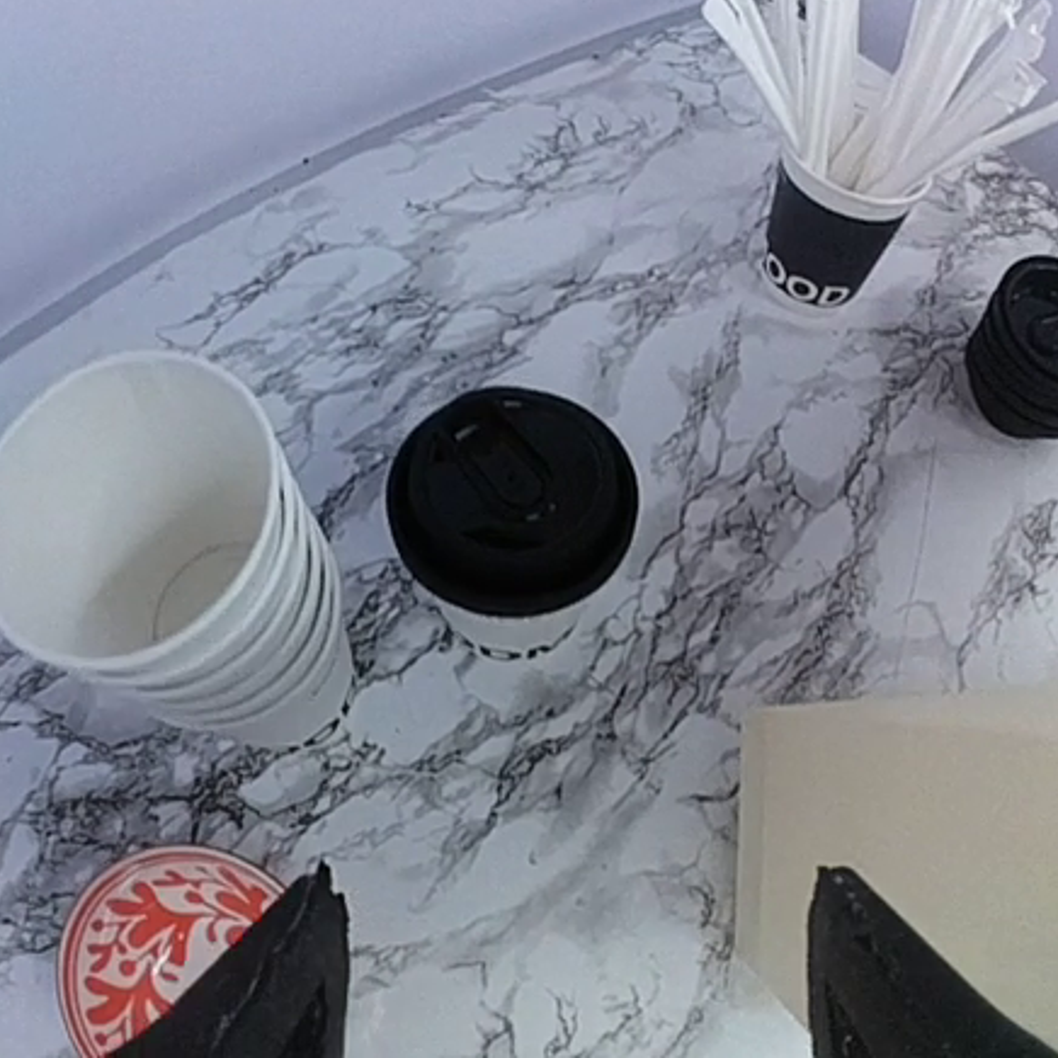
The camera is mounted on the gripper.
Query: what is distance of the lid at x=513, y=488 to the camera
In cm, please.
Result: 27.9
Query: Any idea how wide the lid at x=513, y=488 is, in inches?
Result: 3.4
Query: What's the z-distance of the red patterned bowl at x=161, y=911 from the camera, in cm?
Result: 27.8
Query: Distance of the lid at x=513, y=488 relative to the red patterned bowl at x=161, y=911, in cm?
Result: 22.8
